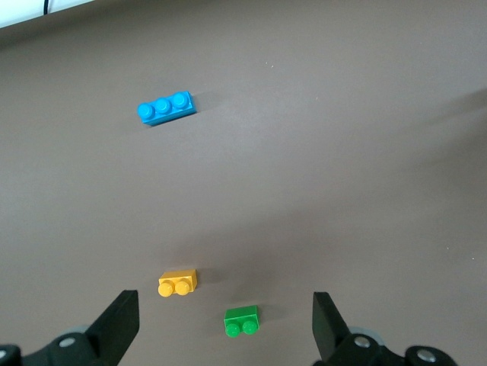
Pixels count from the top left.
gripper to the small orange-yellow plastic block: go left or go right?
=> left
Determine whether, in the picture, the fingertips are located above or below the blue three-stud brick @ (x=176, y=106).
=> below
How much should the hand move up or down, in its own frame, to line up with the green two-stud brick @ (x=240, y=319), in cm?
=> down 21.9 centimeters
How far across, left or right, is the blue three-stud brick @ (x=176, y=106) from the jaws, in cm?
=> left 11.2 centimeters
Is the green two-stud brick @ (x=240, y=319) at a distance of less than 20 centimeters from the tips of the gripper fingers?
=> no
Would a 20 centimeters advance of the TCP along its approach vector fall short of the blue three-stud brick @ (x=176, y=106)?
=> yes
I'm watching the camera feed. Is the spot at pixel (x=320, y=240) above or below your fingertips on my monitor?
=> above
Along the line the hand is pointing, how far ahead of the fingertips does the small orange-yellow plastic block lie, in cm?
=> about 35.5 centimeters
